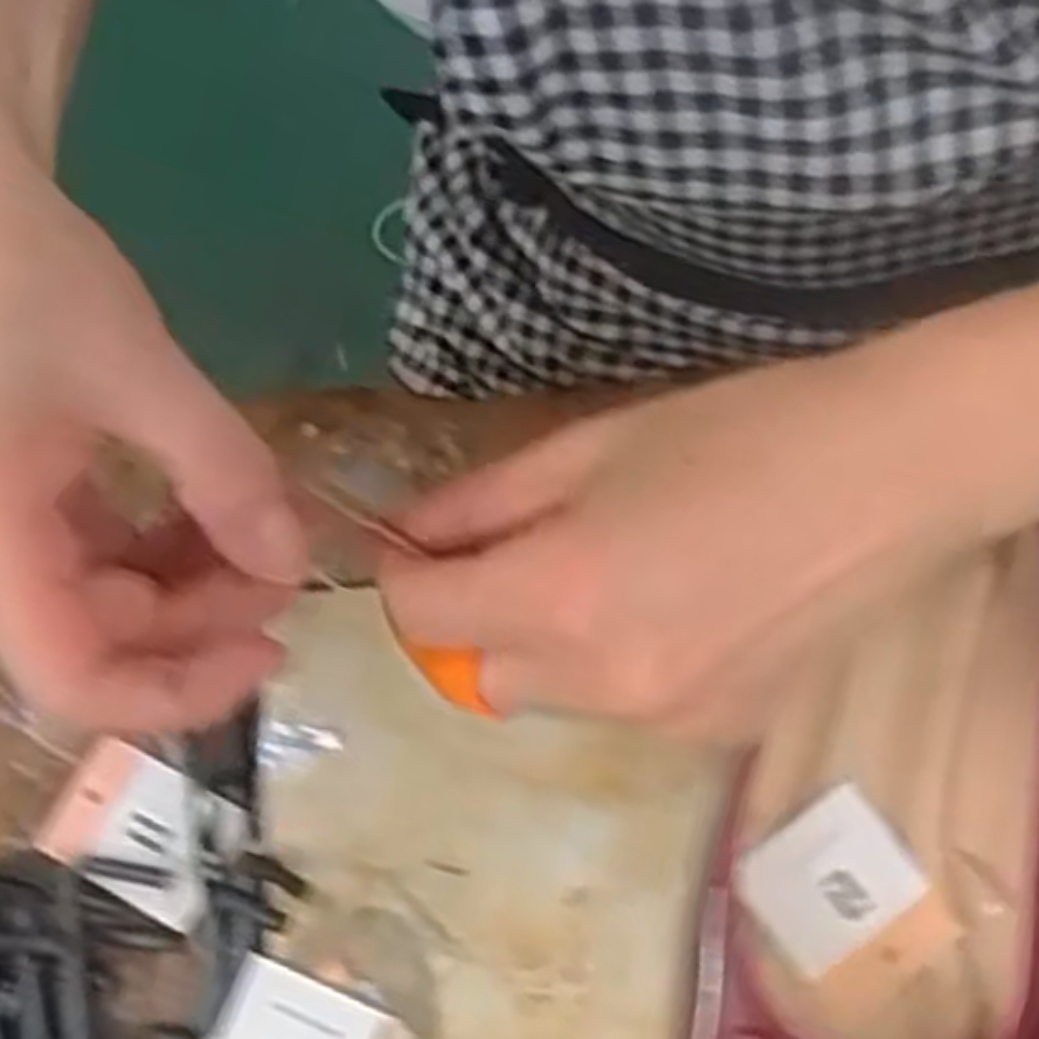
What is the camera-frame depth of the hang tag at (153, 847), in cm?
40.4
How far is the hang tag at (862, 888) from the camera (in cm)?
37.9
